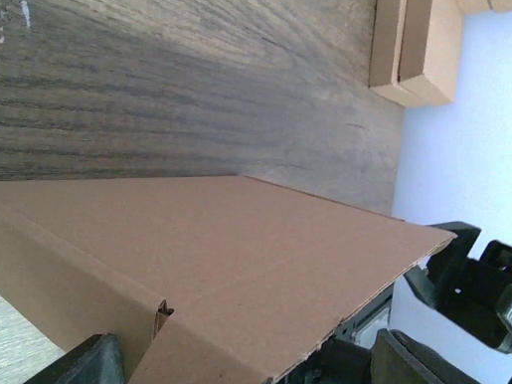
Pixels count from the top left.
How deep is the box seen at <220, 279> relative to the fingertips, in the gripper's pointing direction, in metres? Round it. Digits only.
0.02
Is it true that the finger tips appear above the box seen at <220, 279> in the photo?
no
